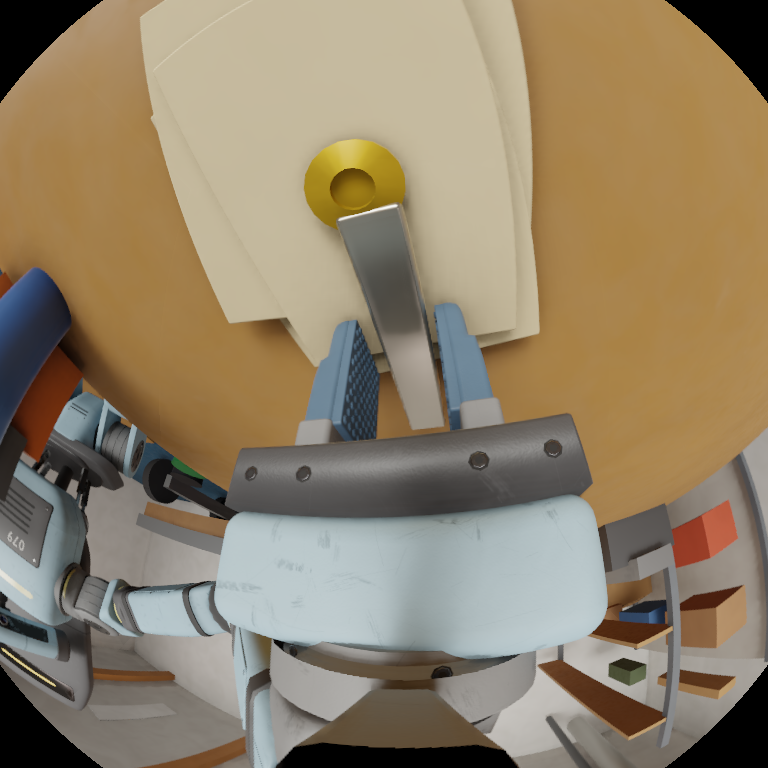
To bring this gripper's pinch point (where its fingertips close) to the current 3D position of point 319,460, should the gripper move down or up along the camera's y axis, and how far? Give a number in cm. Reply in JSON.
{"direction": "down", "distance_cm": 3.8}

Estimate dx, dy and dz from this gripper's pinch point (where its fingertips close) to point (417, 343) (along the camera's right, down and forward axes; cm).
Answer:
(0.5, 0.1, -1.0)

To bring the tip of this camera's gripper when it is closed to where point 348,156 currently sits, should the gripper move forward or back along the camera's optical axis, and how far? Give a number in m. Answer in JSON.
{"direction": "back", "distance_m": 0.065}

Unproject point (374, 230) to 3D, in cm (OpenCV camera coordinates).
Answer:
(-0.3, -4.9, 8.2)

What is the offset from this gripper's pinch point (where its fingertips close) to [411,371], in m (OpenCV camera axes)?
(0.004, 0.012, 0.004)

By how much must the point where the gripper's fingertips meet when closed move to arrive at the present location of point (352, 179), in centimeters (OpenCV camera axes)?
(-1.9, -4.4, -5.8)

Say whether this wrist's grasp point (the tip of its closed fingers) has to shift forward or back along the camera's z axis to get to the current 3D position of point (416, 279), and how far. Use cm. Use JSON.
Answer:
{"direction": "back", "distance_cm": 3.3}

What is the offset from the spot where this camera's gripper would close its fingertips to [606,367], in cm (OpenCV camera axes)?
(14.7, 0.7, 2.9)

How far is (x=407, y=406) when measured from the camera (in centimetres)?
15.5

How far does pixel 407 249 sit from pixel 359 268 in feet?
0.059

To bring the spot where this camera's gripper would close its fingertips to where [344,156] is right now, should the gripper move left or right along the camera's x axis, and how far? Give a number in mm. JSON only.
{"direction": "left", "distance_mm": 21}

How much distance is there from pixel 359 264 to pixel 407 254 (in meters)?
0.017

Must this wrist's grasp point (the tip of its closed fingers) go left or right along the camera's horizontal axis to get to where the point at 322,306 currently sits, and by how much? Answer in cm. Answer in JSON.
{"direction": "left", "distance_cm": 3.5}

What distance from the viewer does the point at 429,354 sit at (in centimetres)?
12.5

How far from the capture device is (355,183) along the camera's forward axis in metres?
0.073

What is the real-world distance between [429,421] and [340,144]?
0.473 feet

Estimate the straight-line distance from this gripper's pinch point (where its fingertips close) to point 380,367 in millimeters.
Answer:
27

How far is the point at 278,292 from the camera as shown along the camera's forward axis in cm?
11.0

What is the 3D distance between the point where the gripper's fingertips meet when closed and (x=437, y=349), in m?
0.021

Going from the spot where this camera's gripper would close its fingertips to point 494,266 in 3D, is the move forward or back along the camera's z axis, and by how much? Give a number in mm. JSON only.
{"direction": "back", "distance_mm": 32}
